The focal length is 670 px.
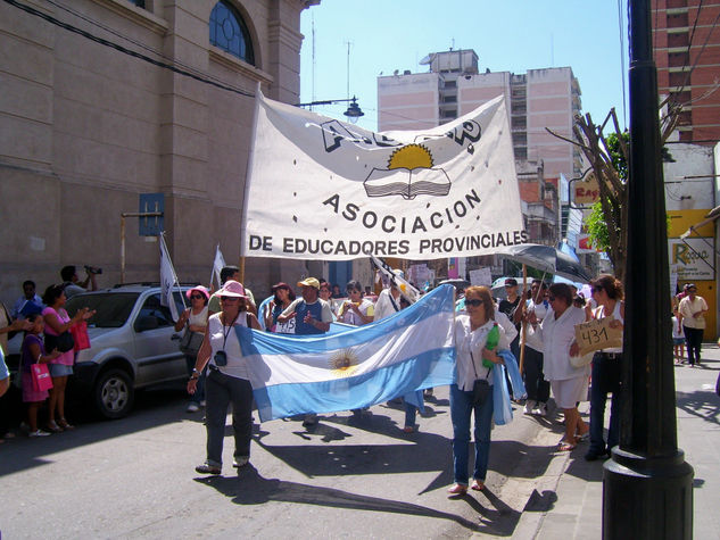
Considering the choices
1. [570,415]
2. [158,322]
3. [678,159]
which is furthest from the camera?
[678,159]

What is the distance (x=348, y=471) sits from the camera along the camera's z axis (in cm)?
641

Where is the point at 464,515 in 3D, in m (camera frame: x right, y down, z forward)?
(0.83, 1.94, 5.26)

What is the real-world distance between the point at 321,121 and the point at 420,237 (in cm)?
174

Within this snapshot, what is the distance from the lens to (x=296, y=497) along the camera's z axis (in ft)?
18.5

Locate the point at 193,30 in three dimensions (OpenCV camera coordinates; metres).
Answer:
(-4.63, -6.69, 18.53)

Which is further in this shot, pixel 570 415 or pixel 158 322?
pixel 158 322

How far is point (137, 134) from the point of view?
17188mm

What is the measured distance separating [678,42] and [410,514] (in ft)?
278

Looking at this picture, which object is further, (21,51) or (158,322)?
(21,51)

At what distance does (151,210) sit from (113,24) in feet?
19.1

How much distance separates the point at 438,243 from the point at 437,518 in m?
3.24

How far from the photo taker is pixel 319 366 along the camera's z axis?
21.6 feet

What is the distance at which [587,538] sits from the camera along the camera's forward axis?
4.51 metres

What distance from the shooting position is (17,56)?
45.1ft

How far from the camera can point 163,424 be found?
332 inches

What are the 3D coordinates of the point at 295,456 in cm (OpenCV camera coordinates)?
(-68, 194, 693)

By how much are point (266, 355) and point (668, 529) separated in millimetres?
3886

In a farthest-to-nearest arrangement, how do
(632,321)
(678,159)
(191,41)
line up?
1. (678,159)
2. (191,41)
3. (632,321)

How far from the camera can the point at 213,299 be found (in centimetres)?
843

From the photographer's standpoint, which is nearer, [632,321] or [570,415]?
[632,321]

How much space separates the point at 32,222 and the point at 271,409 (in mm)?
9886

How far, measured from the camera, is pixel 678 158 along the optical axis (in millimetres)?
25734
